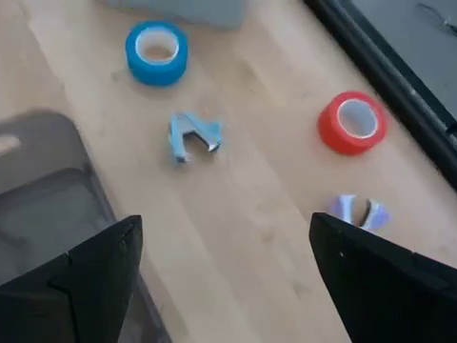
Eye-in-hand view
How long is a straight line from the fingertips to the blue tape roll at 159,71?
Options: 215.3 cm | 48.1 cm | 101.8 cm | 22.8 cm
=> 22.8 cm
